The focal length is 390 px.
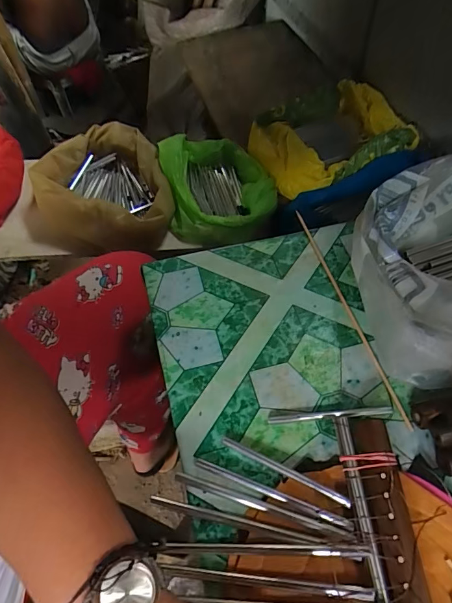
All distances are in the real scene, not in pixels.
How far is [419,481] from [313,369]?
0.108m

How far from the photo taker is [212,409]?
314 millimetres

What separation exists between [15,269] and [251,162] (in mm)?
773

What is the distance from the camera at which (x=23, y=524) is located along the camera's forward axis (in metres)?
0.217

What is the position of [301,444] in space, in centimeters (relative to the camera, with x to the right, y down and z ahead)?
(5.7, 10.8, 29.9)

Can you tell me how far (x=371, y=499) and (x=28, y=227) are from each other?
60.3cm

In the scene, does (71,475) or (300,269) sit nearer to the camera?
(71,475)

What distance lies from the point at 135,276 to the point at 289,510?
12.07 inches

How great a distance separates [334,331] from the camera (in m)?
0.352

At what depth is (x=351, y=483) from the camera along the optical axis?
10.30 inches

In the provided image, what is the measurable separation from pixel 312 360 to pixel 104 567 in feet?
0.689

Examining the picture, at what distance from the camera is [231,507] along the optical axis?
27.2 centimetres

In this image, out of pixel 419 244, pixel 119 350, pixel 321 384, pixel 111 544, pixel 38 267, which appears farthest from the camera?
pixel 38 267

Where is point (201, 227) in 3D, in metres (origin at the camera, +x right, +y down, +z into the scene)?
(-0.038, -0.115, 0.609)

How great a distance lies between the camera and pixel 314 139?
69.2 cm

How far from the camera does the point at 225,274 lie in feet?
1.284

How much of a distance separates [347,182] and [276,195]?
0.112 metres

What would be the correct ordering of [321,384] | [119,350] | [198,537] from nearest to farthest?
[198,537] < [321,384] < [119,350]

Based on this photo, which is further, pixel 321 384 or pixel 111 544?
pixel 321 384

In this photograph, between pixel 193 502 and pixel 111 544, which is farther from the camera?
pixel 193 502

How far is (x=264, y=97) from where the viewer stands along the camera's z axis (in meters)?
0.878

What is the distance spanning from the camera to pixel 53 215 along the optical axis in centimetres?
59.1

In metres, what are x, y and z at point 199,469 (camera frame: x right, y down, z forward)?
(-0.019, 0.123, 0.288)
